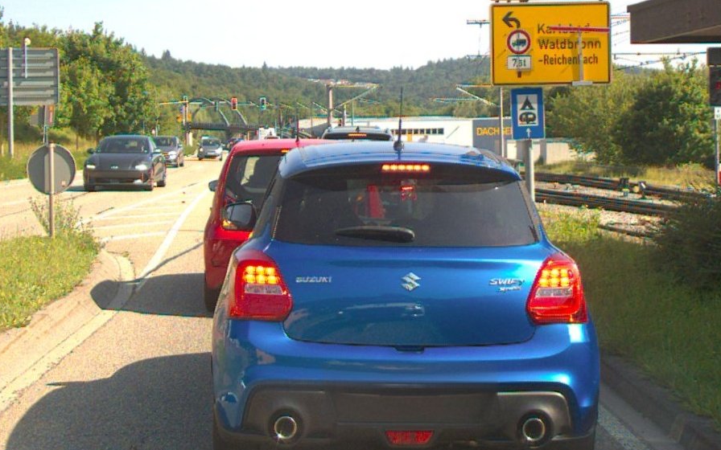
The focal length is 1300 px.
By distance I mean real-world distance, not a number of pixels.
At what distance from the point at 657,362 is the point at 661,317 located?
5.94 feet

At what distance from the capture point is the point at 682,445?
6757 mm

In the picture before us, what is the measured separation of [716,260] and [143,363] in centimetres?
536

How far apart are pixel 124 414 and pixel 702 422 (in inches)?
121

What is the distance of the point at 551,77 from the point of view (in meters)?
19.5

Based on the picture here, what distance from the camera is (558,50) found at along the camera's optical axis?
19524mm

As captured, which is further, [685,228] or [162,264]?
[162,264]

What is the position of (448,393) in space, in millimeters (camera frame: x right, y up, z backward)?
(369, -676, -5571)

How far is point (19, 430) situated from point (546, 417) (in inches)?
114

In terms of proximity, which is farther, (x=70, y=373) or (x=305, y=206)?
(x=70, y=373)

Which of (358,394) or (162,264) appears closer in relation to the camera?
(358,394)

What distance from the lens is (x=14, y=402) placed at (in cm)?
738

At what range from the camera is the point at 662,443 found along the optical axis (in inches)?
267

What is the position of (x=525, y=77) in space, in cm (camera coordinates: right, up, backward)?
(247, 212, -1953)

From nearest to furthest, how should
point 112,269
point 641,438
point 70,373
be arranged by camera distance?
point 641,438 < point 70,373 < point 112,269

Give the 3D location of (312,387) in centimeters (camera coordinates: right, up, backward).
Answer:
(-20, -64, -541)

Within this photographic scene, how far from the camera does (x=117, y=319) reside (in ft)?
35.1

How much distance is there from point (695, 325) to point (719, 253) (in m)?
2.47

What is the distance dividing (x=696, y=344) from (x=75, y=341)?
443cm

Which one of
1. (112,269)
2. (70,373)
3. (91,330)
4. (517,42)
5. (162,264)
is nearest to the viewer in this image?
(70,373)

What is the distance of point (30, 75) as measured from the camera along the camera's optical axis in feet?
195

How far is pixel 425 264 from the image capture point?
5.57 metres

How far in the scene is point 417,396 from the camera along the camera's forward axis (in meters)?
5.61
